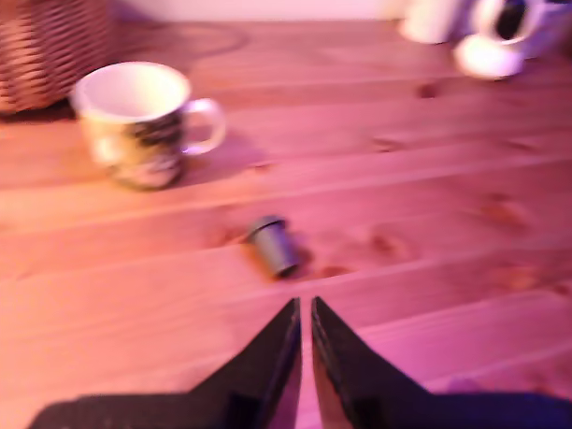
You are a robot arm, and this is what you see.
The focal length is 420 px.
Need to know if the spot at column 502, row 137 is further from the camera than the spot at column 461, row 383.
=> yes
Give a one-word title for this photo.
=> Tabletop
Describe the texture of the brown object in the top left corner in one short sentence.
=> It has a woven, wicker-like texture.
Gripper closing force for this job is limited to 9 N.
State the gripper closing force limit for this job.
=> 9 N
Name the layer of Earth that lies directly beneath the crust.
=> The mantle
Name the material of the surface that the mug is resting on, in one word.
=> Wood
